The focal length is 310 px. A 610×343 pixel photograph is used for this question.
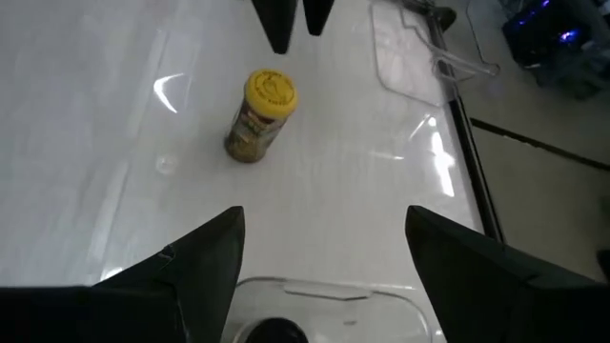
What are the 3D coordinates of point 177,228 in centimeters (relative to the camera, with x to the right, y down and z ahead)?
(-12.2, 5.6, 30.1)

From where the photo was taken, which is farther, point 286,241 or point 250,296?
point 286,241

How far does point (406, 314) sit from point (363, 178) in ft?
0.57

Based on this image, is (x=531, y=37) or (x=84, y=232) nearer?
(x=84, y=232)

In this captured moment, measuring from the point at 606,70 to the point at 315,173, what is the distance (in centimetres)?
391.8

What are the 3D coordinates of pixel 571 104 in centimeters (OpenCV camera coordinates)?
(258.3, -64.1, 294.8)

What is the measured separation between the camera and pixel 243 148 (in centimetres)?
32.9

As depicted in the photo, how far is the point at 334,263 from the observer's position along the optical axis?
35.2cm

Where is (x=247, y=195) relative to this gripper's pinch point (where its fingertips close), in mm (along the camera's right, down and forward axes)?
(-72, 9, 234)

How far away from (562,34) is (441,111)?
3.19 m

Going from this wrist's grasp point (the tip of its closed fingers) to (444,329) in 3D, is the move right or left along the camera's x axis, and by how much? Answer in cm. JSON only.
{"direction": "right", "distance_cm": 2.9}

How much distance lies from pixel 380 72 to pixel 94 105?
42.0 centimetres

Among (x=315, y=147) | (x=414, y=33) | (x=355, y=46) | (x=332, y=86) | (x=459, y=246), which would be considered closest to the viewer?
(x=459, y=246)

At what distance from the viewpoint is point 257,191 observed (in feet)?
1.15

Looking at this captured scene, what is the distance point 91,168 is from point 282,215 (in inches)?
7.63

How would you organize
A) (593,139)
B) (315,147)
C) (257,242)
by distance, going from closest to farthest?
(257,242) → (315,147) → (593,139)

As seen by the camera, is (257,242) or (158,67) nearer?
(257,242)

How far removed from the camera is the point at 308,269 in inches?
13.26

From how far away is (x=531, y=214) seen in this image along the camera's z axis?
196.1 cm

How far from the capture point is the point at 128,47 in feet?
1.18

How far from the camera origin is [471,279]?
73 millimetres

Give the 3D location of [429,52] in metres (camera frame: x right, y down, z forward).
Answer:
(0.255, -0.238, 0.622)

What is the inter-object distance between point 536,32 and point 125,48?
3.63 meters

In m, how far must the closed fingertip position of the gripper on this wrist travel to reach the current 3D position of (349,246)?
0.27

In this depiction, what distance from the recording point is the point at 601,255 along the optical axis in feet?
6.80

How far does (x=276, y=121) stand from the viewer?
283 mm

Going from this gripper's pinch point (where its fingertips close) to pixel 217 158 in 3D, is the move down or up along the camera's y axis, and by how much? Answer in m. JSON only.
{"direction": "up", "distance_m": 0.032}
